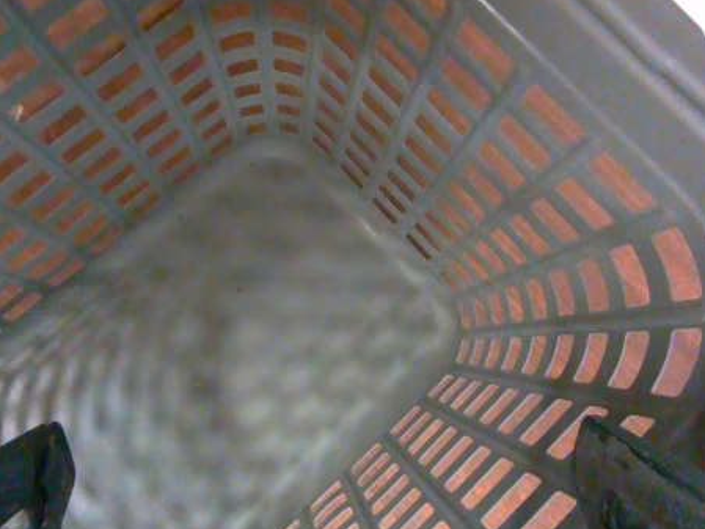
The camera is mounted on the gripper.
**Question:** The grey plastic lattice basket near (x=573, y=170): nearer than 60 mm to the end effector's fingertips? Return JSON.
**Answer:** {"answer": false}

